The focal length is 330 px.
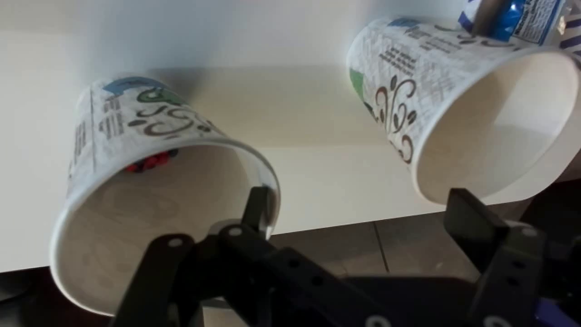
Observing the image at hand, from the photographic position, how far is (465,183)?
0.613ft

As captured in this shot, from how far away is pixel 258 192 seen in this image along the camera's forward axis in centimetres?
14.6

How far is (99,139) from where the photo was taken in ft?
0.43

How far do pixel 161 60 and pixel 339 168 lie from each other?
6.70 inches

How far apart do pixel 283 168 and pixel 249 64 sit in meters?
0.09

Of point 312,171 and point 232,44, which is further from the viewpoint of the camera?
point 312,171

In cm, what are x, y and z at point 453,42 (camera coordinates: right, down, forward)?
(7.9, -6.0, 16.4)

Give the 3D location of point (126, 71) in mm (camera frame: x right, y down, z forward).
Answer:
(-100, -56, 200)

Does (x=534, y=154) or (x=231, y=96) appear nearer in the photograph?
(x=534, y=154)

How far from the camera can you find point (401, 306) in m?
0.08

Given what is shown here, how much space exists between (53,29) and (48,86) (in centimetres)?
3.4

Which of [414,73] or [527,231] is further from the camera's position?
[414,73]

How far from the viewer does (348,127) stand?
0.28m

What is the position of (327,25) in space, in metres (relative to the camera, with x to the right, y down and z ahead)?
(0.023, -0.092, 0.219)

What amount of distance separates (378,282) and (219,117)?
0.572ft

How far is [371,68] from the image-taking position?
8.03 inches

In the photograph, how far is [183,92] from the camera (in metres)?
0.22

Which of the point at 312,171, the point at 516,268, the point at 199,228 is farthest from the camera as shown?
the point at 312,171

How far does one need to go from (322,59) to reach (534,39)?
149 mm

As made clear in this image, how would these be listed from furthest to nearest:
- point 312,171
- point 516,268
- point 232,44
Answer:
1. point 312,171
2. point 232,44
3. point 516,268

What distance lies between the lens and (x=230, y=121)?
240 mm

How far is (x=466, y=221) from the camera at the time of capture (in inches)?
5.57

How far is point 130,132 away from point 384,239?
150.2 cm
